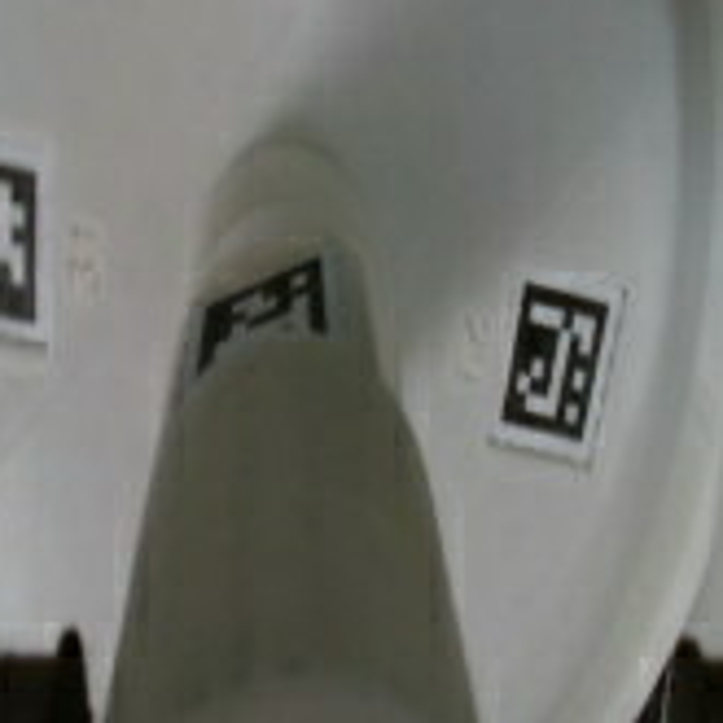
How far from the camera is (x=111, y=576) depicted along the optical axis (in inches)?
6.41

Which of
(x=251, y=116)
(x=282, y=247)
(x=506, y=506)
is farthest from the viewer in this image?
(x=506, y=506)

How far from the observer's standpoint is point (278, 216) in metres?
0.13

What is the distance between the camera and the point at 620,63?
0.15 m

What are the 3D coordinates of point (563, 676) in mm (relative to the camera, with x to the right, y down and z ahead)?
(50, 44, 176)

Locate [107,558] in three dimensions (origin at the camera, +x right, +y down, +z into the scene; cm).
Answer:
(-6.0, 2.6, 16.2)

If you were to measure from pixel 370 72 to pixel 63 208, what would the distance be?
2.58 inches

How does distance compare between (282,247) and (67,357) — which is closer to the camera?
(282,247)

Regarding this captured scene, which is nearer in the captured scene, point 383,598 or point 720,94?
point 383,598

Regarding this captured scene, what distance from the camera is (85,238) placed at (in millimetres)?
143

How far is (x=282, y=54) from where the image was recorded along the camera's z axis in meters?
0.14

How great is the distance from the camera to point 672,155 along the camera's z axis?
0.15 meters

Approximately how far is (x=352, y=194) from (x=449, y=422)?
39mm

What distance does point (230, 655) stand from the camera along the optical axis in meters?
0.06

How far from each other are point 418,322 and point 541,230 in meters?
0.03

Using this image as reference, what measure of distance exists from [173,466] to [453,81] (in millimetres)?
85

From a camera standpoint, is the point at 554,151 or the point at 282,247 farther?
the point at 554,151

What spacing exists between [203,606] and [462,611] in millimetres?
118

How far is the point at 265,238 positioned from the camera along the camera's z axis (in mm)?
124

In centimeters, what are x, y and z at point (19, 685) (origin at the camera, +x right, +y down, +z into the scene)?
(-3.8, 2.0, 7.6)

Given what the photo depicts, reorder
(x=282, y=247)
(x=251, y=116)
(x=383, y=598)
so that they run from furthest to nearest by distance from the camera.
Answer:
(x=251, y=116)
(x=282, y=247)
(x=383, y=598)

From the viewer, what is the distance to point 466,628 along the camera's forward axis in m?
0.18
